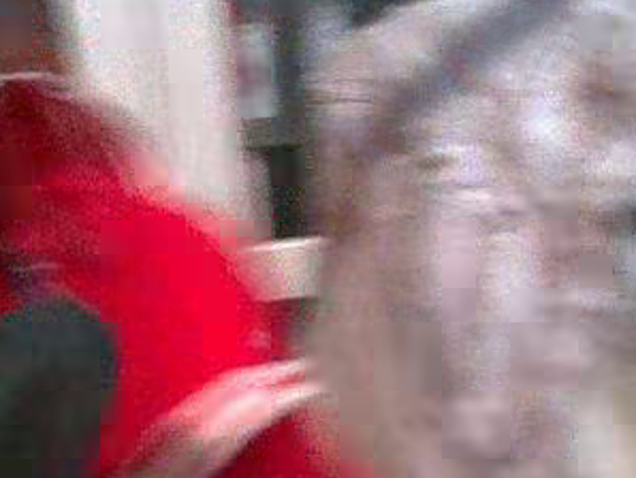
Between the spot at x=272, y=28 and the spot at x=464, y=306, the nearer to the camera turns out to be the spot at x=464, y=306.
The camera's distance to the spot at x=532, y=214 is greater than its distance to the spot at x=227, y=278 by twelve centimetres.
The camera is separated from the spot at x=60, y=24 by sixty-nine centimetres.
